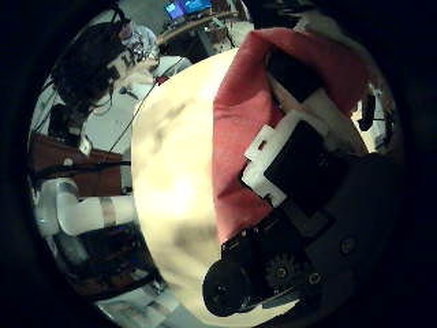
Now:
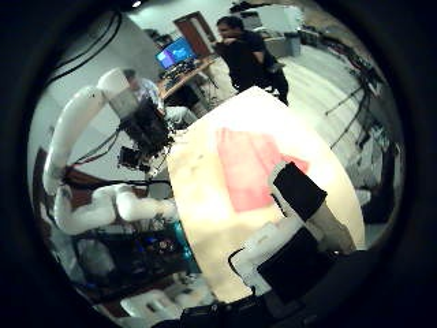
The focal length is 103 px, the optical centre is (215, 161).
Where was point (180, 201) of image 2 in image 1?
[141, 204]
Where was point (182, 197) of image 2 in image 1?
[142, 199]
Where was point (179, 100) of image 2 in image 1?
[182, 51]
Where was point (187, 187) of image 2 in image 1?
[150, 186]
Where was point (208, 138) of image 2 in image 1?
[202, 94]
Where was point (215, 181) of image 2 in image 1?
[198, 193]
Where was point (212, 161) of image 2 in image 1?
[199, 147]
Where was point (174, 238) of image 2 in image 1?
[140, 239]
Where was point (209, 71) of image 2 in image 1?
[227, 31]
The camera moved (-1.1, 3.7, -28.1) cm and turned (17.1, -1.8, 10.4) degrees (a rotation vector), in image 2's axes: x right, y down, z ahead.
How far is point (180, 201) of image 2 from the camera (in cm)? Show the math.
In image 1: (141, 204)
Lens distortion: too large to triangulate
Estimated depth ~ 48.9 cm
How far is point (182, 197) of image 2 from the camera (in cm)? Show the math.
In image 1: (142, 199)
Lens distortion: too large to triangulate
Estimated depth ~ 49.5 cm
